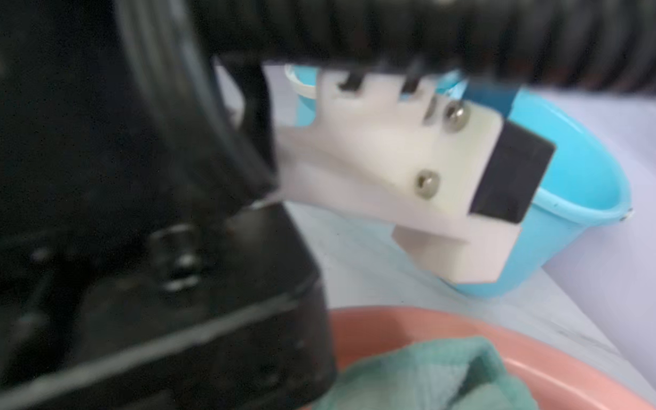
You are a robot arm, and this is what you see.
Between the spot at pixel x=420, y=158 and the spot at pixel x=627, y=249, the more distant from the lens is the spot at pixel x=627, y=249.
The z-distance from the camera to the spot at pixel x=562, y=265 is 19.8 inches.
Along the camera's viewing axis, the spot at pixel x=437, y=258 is 4.1 inches out.
